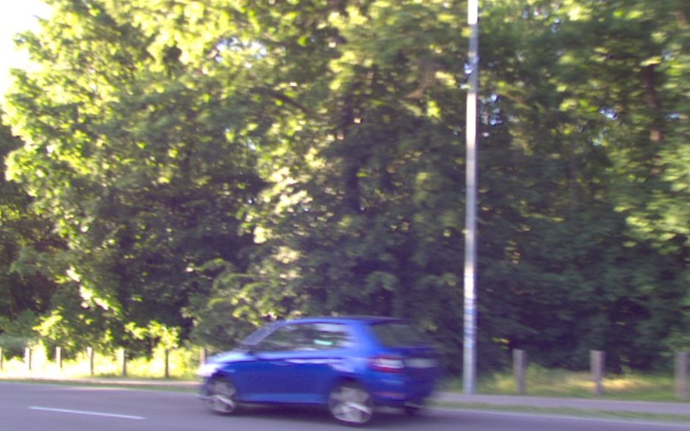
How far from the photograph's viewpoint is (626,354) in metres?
16.7

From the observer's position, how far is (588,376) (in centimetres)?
1803

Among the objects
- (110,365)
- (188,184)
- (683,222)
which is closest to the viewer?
(683,222)

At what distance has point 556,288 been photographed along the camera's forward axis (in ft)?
64.5

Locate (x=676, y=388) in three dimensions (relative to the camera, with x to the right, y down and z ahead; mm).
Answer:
(6491, 3291, 15846)

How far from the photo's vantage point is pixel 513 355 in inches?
415

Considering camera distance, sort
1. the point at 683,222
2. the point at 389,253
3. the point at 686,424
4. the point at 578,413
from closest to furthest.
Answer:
the point at 686,424 < the point at 578,413 < the point at 683,222 < the point at 389,253

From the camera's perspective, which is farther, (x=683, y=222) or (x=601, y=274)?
(x=601, y=274)

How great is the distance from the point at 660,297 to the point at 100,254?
59.9ft

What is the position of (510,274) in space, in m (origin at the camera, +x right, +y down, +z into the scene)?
(4.14, 1.45, 20.40)

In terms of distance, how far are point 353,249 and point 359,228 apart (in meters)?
0.77

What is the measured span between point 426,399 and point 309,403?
6.21ft

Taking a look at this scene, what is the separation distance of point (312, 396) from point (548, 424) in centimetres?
315

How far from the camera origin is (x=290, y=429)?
33.6ft

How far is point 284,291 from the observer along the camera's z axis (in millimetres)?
20376

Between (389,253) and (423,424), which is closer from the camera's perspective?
(423,424)

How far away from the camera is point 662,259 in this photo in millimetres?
19101

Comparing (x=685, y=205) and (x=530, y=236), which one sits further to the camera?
(x=530, y=236)

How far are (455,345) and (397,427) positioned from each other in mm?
1323

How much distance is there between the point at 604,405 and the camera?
43.1ft

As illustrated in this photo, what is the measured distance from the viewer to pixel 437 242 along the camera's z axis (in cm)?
1995

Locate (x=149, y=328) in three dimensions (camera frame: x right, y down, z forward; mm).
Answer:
(-6722, 3771, 27457)

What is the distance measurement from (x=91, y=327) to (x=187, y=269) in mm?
4036
